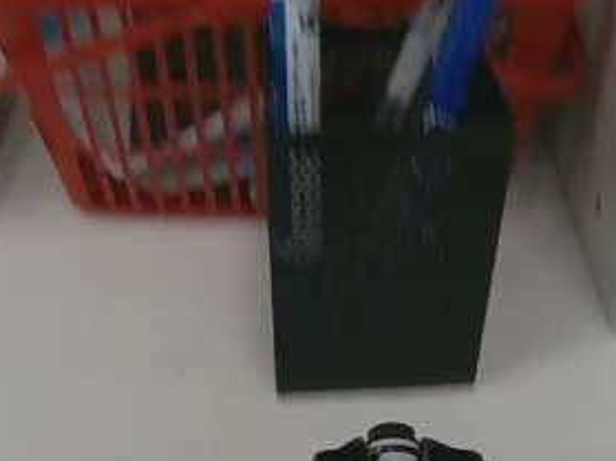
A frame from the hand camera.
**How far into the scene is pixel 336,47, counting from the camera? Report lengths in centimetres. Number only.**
29.9

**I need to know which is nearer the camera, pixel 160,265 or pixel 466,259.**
pixel 466,259

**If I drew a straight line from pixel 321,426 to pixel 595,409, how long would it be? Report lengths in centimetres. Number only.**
9.7

